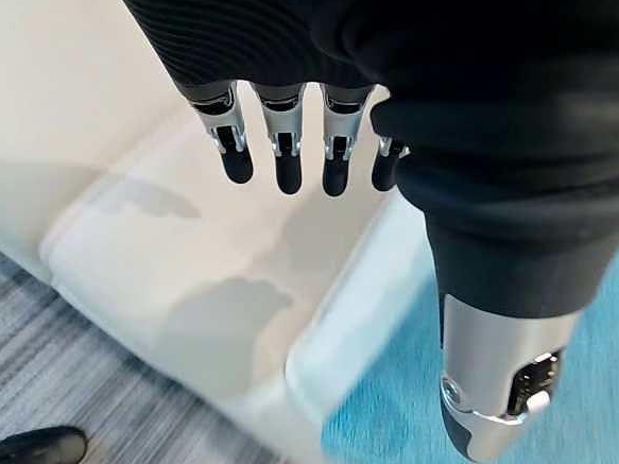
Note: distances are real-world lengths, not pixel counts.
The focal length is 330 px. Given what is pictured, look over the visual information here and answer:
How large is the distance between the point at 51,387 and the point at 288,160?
1.800 feet

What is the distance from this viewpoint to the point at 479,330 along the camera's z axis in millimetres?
65

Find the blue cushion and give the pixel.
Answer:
[559,447]

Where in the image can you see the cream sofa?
[156, 246]

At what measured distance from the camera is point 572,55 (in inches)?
1.52

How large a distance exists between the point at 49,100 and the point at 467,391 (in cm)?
25.8

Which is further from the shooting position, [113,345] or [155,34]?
[113,345]

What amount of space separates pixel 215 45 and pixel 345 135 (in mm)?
83

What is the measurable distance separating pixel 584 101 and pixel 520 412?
6.5 centimetres

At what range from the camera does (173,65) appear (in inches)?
3.68

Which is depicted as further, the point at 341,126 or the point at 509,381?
the point at 341,126

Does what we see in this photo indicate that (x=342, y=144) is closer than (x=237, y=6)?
No

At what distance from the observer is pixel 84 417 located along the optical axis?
19.03 inches

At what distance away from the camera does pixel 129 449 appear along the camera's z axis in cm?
49.4

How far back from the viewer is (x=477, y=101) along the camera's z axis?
45 mm

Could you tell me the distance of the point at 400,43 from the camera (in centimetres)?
4.9

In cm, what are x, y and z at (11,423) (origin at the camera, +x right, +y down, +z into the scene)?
(-41.7, 26.8, 44.7)

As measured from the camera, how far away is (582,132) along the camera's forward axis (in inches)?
1.63

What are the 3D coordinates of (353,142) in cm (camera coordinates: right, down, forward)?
(2.1, -4.3, 16.5)
